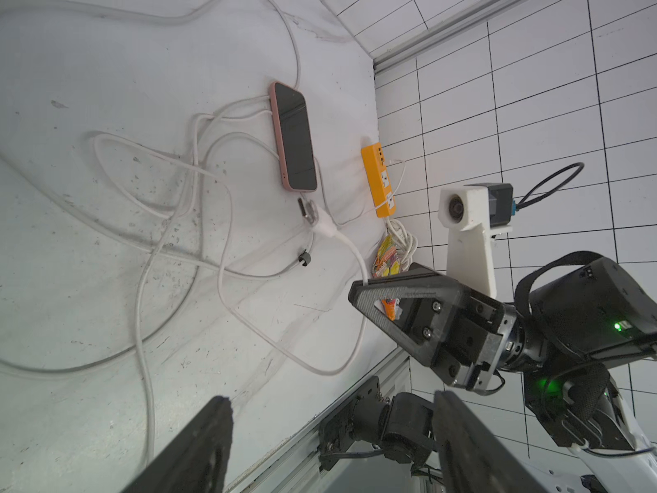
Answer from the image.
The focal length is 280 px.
Tell me the distance from the viewpoint to the pink case at x=272, y=88. (in centimeters)
39.6

Need to align with the pink case at x=272, y=88: what's my horizontal and vertical correction (centimeters)? Count right and up as positive.
[-7.2, 10.0]

